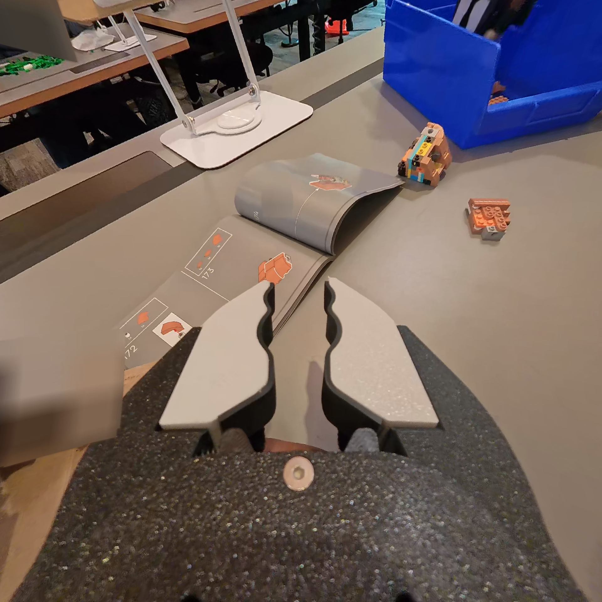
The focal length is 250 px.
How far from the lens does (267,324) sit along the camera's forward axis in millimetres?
101

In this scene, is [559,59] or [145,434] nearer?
[145,434]

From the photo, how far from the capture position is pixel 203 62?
1649 millimetres

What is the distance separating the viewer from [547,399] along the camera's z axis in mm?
172

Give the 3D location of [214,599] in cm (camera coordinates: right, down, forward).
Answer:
(-1.2, 4.3, 3.6)

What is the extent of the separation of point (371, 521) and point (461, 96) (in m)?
0.427

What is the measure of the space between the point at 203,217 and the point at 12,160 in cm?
336.0

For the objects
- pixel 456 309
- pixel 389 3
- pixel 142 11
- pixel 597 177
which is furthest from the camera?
pixel 142 11

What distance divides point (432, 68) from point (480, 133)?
0.399 feet

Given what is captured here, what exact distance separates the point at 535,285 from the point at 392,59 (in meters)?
0.443

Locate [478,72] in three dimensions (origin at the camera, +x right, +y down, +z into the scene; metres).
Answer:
(0.192, -0.248, 0.274)

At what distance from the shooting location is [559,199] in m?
0.271

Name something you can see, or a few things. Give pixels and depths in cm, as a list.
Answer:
- multicoloured lego assembly [423, 156]: 27.8 cm
- small orange sub-assembly [488, 218]: 25.0 cm
- blue bin [440, 75]: 32.9 cm
- open instruction booklet [247, 260]: 24.7 cm

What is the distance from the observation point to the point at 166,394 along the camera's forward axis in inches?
2.74

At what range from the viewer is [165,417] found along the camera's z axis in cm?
6.4

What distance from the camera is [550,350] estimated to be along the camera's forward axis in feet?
0.621

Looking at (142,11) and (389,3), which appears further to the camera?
(142,11)

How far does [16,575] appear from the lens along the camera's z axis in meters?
0.146
